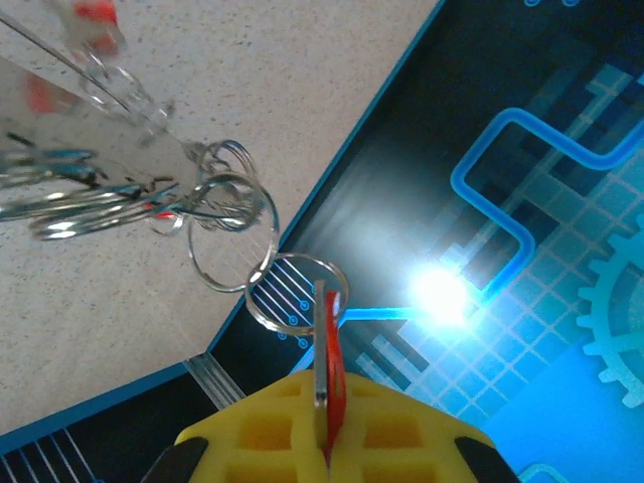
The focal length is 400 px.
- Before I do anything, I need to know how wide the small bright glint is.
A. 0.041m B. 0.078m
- B.
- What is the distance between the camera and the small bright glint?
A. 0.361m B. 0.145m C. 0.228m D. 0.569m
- D.
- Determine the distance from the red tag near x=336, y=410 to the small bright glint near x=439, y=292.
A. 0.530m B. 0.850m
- A.
